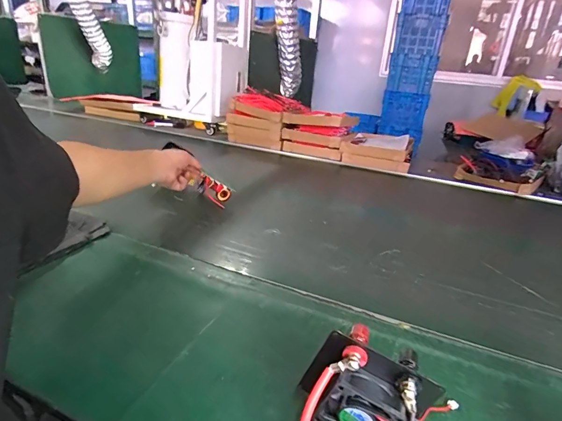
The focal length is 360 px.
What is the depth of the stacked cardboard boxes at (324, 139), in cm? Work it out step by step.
Edges: (283, 113), (355, 125)
True size ≈ 28.7 cm
Size in pixels = √((355 − 283)² + (125 − 113)²) = 73 px
Depth = focal length × true size / size in pixels = 360 × 28.7 / 73 = 141.5 cm
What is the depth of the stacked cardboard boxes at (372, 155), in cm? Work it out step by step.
Edges: (340, 145), (411, 155)
True size ≈ 26.8 cm
Size in pixels = √((411 − 340)² + (155 − 145)²) = 72 px
Depth = focal length × true size / size in pixels = 360 × 26.8 / 72 = 134.0 cm
